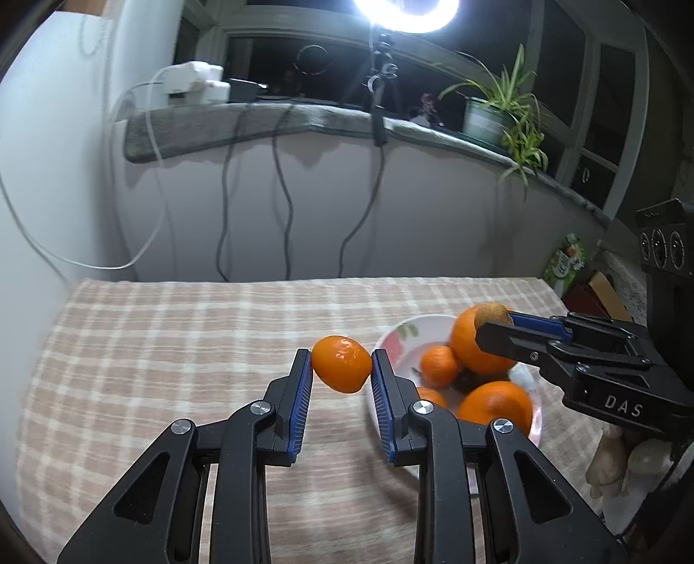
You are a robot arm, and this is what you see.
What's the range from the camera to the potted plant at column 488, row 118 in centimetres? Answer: About 44.8 centimeters.
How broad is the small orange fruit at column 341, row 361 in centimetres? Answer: About 2.7 centimeters.
